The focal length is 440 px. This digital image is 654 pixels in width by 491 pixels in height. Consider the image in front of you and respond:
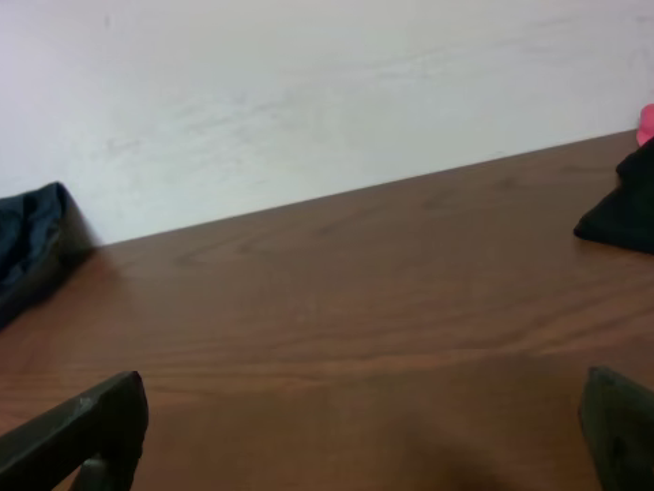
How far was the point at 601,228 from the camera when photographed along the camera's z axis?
0.367m

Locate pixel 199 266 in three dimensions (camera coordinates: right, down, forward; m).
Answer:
(-0.156, 0.026, 0.560)

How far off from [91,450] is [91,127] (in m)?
0.636

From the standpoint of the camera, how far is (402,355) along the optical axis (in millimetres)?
330

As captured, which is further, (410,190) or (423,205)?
(410,190)

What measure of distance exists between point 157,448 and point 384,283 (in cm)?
22.6

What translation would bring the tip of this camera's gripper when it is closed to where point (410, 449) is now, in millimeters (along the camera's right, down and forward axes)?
(44, 89, 169)

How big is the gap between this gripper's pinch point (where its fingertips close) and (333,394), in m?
0.237

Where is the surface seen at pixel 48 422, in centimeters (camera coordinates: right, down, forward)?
(-4.5, 2.9, 7.5)

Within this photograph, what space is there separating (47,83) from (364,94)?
416 millimetres

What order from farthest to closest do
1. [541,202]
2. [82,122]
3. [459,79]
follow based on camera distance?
[82,122], [459,79], [541,202]

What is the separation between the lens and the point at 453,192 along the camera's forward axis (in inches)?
20.47

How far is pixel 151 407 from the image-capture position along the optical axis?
369mm

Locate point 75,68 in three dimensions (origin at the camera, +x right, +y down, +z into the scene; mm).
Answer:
(-317, -224, 580)

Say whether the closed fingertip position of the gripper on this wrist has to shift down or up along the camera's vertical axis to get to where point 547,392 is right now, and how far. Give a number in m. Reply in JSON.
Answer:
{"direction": "down", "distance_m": 0.057}

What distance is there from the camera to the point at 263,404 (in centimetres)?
33.3

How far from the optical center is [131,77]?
574 millimetres

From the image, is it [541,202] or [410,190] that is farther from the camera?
[410,190]

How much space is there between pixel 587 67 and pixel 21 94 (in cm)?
71.1

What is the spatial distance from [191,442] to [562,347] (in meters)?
0.269

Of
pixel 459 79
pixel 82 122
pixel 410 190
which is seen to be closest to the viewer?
pixel 459 79

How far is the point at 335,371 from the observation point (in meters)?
0.339

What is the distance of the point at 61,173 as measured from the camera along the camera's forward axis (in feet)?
2.194

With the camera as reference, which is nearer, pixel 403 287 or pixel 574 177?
pixel 403 287

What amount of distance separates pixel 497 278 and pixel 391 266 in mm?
104

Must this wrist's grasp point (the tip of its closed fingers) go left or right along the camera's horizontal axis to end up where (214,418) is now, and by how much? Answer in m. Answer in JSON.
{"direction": "left", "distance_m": 0.090}

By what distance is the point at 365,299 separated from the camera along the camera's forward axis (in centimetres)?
40.1
